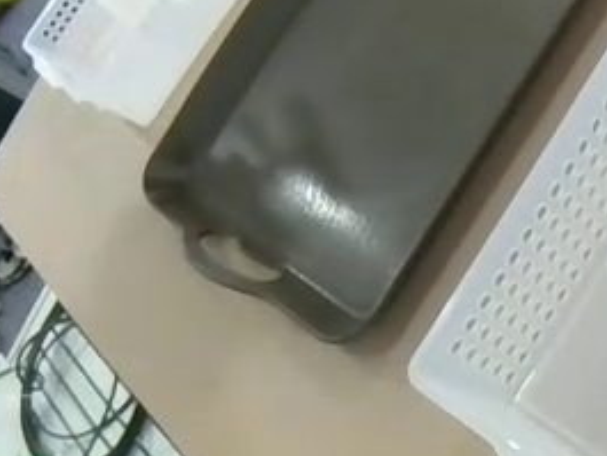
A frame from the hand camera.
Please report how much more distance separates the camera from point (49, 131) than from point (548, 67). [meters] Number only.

0.404

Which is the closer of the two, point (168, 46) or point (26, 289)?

point (168, 46)

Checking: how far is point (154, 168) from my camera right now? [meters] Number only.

0.645

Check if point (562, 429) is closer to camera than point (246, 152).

Yes

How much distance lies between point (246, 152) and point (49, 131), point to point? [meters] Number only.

0.350

